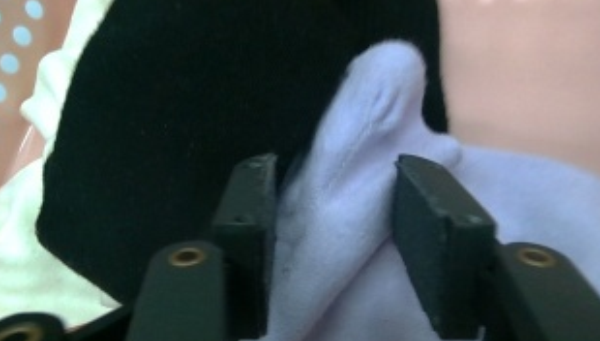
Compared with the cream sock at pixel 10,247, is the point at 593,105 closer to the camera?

Yes.

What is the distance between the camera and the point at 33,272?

160 millimeters.

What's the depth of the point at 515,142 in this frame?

132 millimeters.

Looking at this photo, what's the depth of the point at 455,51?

147 millimeters.

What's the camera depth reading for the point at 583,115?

127 millimeters.

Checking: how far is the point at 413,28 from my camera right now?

146 millimeters.

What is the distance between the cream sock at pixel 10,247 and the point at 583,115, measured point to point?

208 millimeters.

